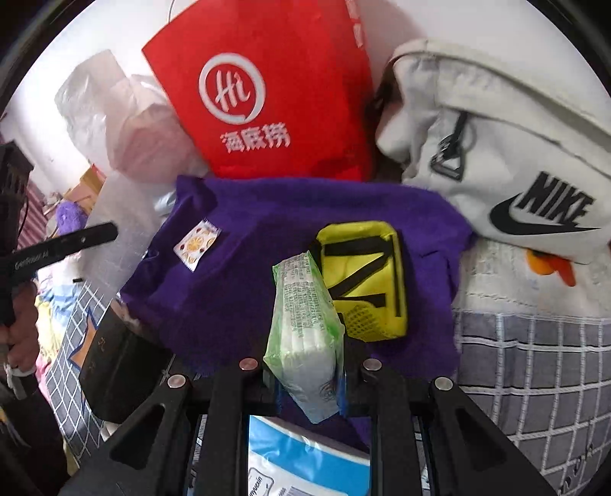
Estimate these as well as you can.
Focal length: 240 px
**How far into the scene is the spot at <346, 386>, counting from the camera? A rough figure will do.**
about 0.07 m

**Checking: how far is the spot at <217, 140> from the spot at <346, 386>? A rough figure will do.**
about 0.30 m

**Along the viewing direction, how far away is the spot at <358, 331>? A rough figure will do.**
about 0.16 m

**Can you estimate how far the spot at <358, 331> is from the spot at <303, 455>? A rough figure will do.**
about 0.09 m

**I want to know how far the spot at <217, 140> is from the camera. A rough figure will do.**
about 0.25 m

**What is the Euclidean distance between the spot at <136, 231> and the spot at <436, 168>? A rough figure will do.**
about 0.49 m

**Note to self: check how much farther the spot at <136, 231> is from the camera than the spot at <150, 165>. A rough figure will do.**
about 0.10 m

